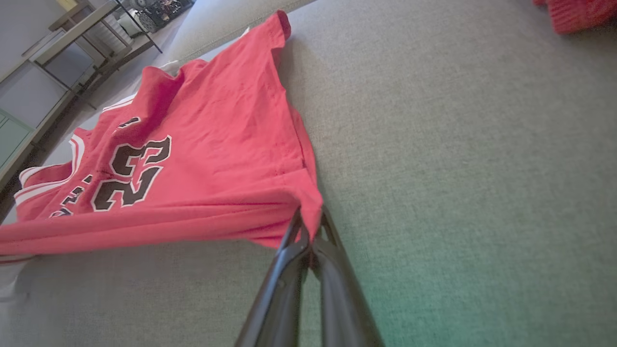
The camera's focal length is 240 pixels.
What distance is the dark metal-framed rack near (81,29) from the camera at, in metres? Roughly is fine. approx. 1.63 m
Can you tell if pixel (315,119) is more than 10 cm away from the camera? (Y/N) Y
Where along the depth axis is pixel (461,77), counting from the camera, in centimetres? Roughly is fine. approx. 16 cm
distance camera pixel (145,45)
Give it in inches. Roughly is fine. approx. 80 in
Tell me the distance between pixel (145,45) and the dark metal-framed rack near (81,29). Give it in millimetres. approx. 470 mm
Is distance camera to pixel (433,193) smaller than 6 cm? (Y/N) N
